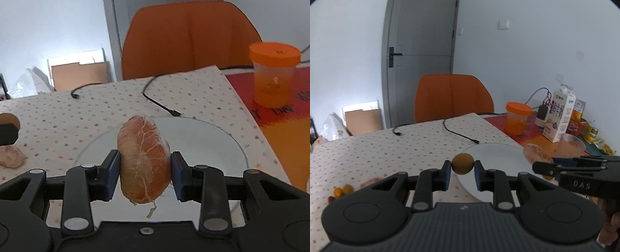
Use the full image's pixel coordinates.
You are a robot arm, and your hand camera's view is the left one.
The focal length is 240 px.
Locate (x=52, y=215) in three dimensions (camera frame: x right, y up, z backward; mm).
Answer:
(-126, -115, -262)

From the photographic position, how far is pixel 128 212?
0.256 meters

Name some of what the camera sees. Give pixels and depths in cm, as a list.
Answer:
- peeled orange segment (143,159): 12.9 cm
- orange chair (187,35): 75.5 cm
- orange-lidded jar (273,75): 37.6 cm

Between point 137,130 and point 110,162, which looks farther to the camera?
point 137,130

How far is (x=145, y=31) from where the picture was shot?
0.715 m

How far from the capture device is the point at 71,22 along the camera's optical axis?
61.89 inches

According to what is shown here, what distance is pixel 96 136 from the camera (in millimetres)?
398

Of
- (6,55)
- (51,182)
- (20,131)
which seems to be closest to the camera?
(51,182)

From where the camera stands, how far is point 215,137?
31.1cm

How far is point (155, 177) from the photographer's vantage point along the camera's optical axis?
12.4 centimetres

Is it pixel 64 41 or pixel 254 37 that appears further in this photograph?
pixel 64 41

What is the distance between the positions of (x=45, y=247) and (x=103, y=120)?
0.404m

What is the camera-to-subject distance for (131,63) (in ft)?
2.323

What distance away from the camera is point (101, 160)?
30.8cm

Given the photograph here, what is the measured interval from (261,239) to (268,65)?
14.95 inches

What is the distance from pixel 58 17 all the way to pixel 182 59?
1260 millimetres

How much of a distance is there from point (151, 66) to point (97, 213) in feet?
1.848

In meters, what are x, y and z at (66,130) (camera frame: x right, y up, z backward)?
(-0.164, -0.010, -0.422)
